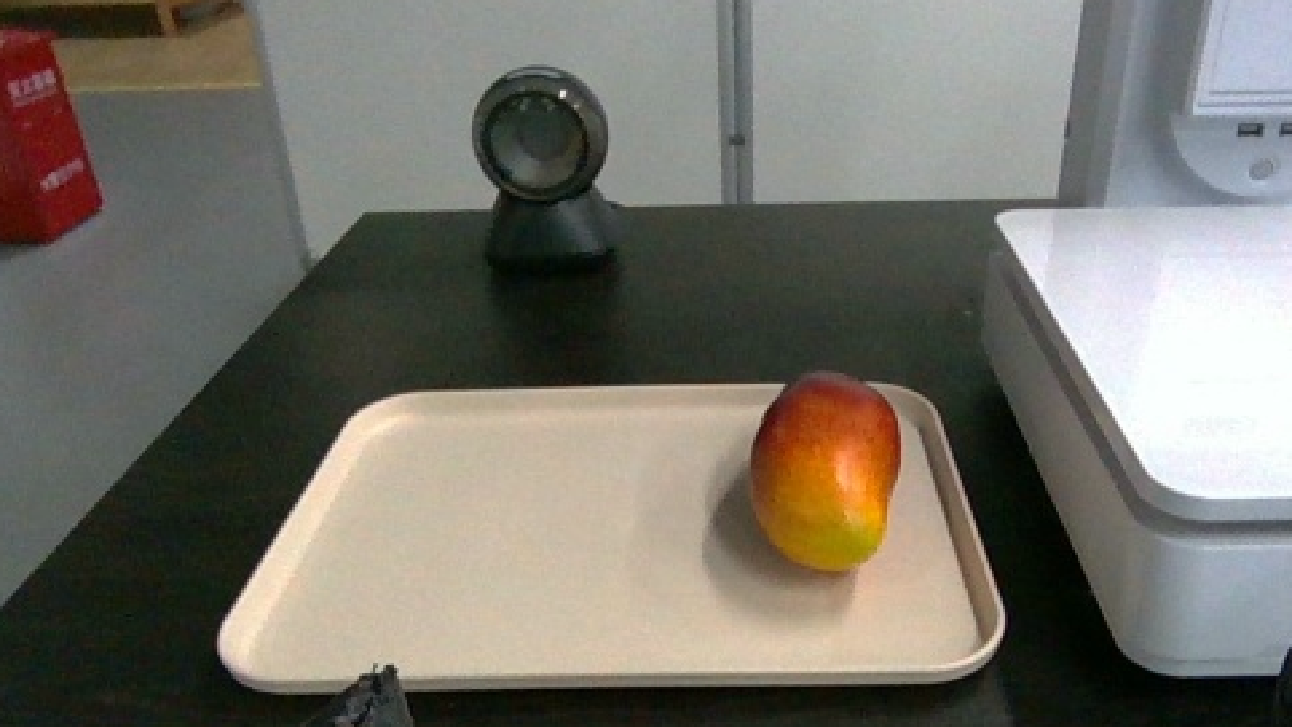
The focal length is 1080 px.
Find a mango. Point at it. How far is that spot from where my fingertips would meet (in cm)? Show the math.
Where the fingertips would meet: pixel (836, 684), depth ≈ 10.0 cm
Mango: pixel (826, 473), depth ≈ 42.8 cm
Ahead = object depth − fingertip depth = 42.8 − 10.0 = 32.8 cm
Right of the fingertips ≈ 2.5 cm
Down from the fingertips ≈ -0.9 cm
Distance = √(ahead² + right² + down²) = √(32.8² + 2.5² + (-0.9)²) = 32.9 cm
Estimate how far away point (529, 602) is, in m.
0.443
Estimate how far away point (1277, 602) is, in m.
0.357
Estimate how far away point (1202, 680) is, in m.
0.395
